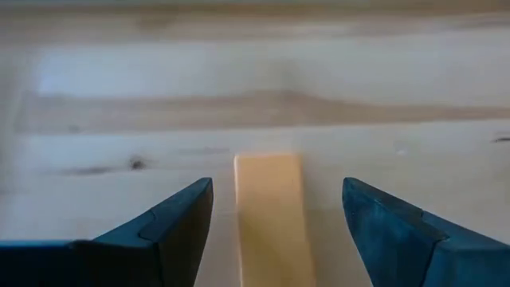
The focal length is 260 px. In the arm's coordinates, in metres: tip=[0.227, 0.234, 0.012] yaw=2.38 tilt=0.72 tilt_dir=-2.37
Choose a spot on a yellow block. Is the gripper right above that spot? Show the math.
Yellow block: at (276, 263)
Where the gripper would land: (277, 196)
Error right in the image ≈ -0.001 m
Error up in the image ≈ -0.029 m
Image right, in the arm's axes = (cos(yaw), sin(yaw)) = (cos(2.38), sin(2.38)) = (-0.724, 0.690)
Image up, in the arm's axes = (-sin(yaw), cos(yaw)) = (-0.690, -0.724)
Move = error right · image right + error up · image up = -0.001 · (-0.724, 0.690) + (-0.029) · (-0.690, -0.724) = (0.021, 0.020) m
New position = tip + move = (0.227, 0.234) + (0.021, 0.020) = (0.248, 0.254) m
Length of the move = √(0.021² + 0.020²) = 0.029 m
Lined up (within 0.02 m)? 0.029 ≥ 0.02, so no
